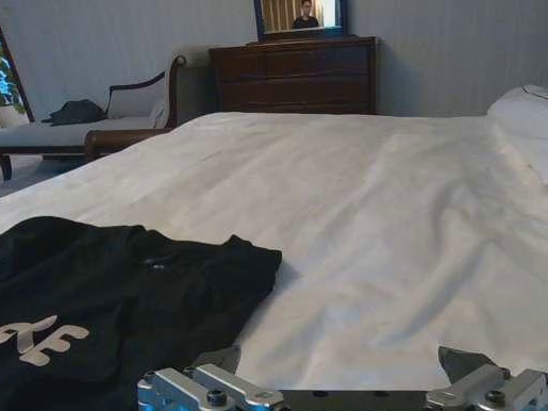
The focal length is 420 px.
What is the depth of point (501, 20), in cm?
282.6
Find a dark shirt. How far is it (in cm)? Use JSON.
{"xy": [312, 23], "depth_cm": 304.0}
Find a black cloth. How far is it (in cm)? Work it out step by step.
Location: (76, 112)
Edge pixels: (50, 114), (102, 109)
Size in the image = √((102 - 50)² + (114 - 109)²) = 52 px
Actual size ≈ 41.9 cm
Distance = focal length × actual size / size in the image = 420 × 41.9 / 52 = 338.4 cm
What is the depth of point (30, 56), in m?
3.599
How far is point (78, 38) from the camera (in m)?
3.450
